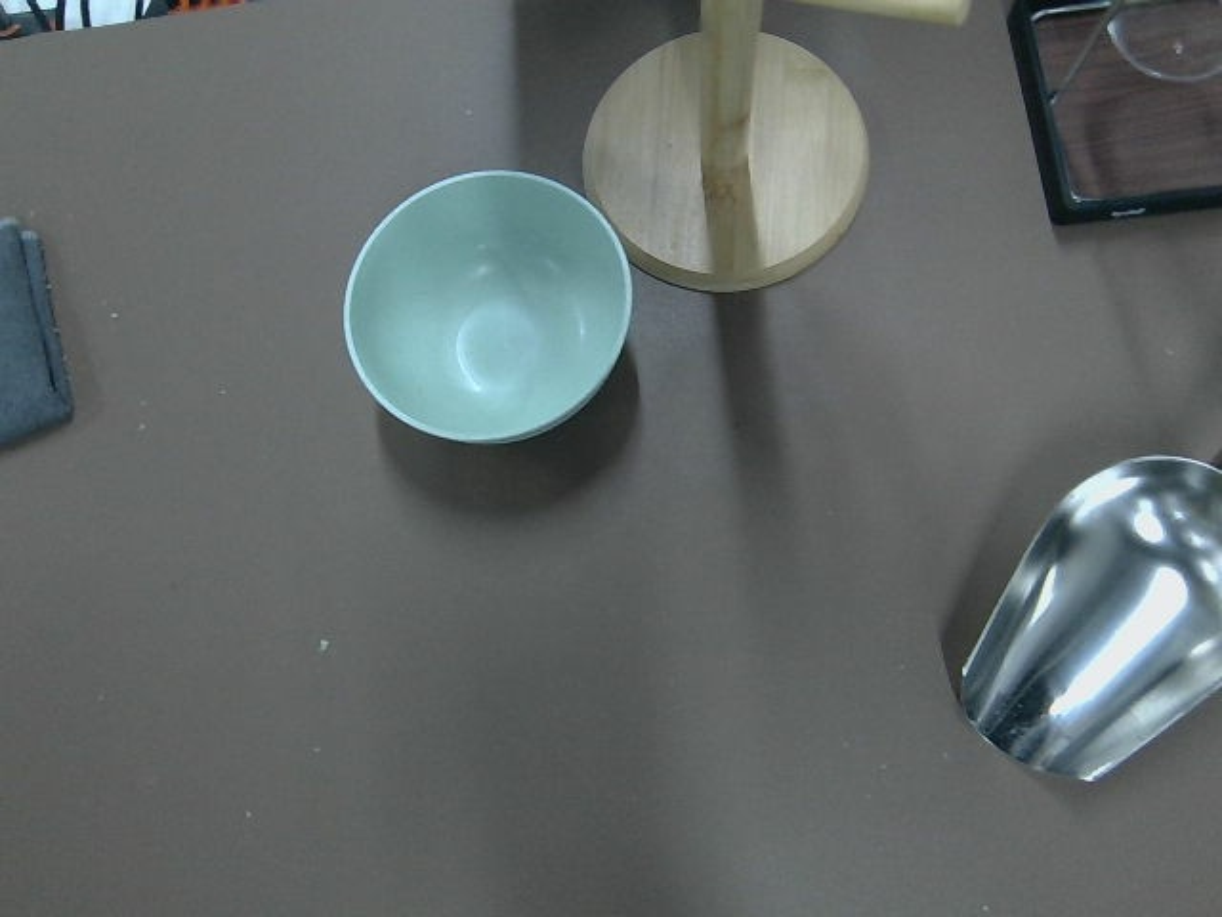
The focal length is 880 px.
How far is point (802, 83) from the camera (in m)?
0.47
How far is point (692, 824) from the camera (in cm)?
39.8
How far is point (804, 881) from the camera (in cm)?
38.9
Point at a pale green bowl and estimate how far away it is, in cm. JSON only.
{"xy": [487, 308], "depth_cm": 45.5}
